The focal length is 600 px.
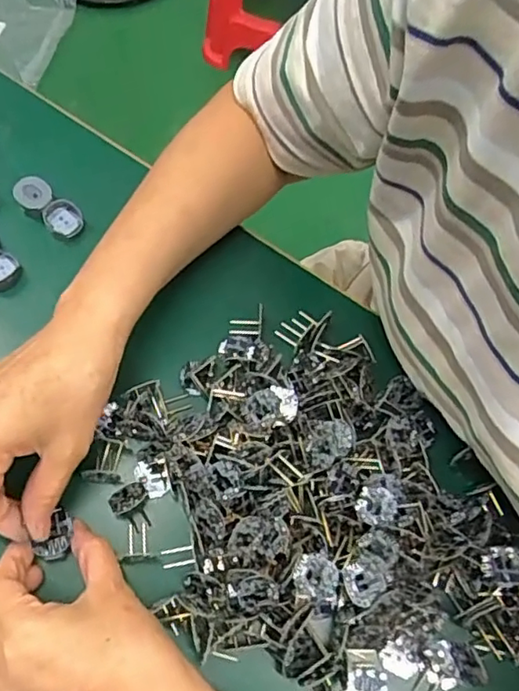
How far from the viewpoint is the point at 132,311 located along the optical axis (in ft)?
1.106

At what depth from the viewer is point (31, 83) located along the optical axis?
4.570 ft

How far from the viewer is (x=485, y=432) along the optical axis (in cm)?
33.3

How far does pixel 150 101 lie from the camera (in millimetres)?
1551

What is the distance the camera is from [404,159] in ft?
1.041

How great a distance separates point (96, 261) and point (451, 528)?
0.869 ft

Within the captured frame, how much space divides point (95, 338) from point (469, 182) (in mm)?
202

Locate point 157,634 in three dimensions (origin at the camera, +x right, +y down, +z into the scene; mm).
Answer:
(-50, 140, 287)

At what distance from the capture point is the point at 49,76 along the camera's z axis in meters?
1.416

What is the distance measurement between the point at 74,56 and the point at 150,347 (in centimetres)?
132.2

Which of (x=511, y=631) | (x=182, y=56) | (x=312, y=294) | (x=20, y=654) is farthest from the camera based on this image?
(x=182, y=56)

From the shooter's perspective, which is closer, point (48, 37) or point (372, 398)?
point (372, 398)

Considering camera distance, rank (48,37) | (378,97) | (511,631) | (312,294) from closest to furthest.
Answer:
(378,97)
(511,631)
(312,294)
(48,37)

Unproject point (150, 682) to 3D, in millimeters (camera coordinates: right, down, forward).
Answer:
(-50, 154, 269)

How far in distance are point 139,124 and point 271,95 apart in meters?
1.312

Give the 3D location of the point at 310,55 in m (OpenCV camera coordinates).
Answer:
(0.027, -0.162, 0.337)

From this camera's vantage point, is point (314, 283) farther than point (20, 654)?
Yes

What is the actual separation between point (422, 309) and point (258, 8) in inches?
59.62

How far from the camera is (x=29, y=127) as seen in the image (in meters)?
0.465

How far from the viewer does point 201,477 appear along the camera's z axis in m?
0.348

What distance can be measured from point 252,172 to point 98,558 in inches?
10.40

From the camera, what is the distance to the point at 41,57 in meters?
1.397

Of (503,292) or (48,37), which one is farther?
(48,37)
